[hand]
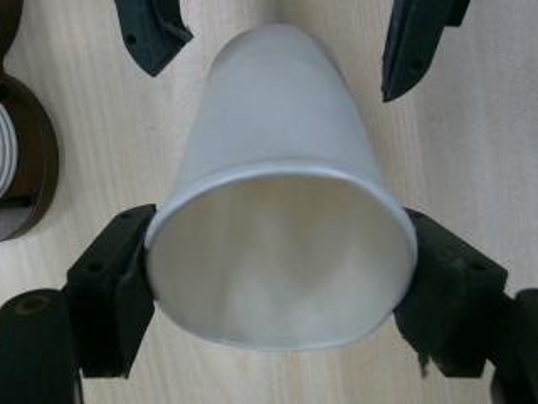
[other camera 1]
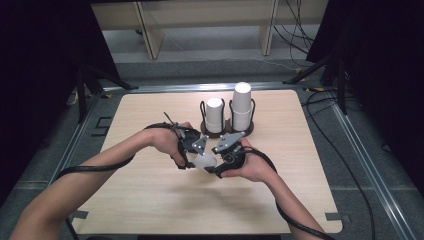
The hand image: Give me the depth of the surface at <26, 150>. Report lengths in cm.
19.8
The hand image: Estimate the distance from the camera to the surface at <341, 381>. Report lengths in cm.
19.7
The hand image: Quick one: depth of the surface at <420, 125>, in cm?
17.9
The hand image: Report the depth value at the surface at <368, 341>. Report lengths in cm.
19.3
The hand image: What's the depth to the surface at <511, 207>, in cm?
17.7
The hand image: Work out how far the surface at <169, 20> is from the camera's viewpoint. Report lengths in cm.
11.2
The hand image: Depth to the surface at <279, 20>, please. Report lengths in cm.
18.3
